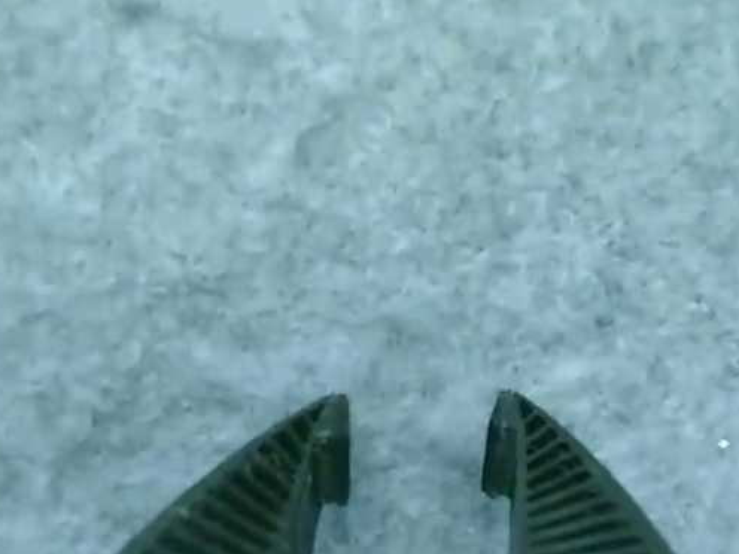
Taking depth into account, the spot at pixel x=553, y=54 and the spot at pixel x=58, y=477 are 12 cm apart.
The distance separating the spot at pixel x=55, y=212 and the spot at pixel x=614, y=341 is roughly 10 cm.
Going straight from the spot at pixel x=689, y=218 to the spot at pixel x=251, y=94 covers 9 cm.
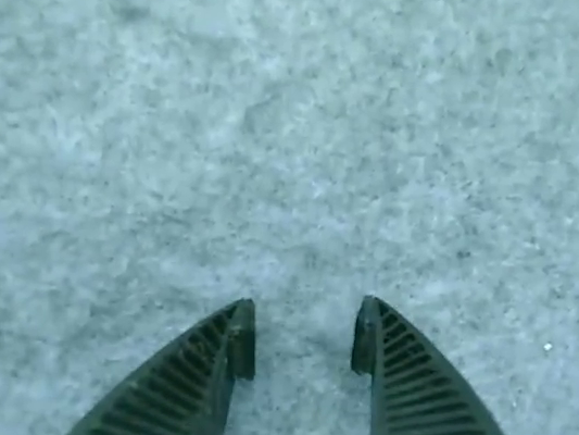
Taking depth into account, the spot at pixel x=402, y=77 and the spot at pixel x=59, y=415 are 12 cm apart.
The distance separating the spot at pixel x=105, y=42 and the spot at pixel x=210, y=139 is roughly 3 cm.
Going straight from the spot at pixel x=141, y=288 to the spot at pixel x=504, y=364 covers 9 cm.
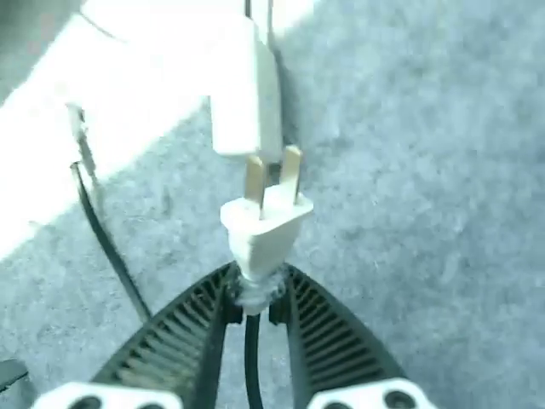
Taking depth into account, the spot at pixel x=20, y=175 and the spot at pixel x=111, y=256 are 11 cm apart.
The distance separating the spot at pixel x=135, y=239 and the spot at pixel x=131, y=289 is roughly 3 cm.
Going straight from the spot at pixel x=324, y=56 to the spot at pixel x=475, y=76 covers 6 cm.
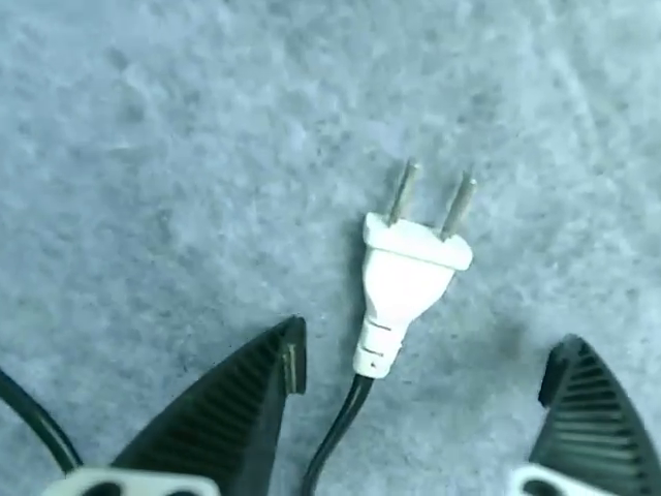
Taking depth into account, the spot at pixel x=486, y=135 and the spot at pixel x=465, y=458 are 9 cm apart.
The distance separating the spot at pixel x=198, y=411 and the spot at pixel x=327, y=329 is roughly 4 cm.
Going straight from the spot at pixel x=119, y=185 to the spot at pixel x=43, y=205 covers 2 cm.
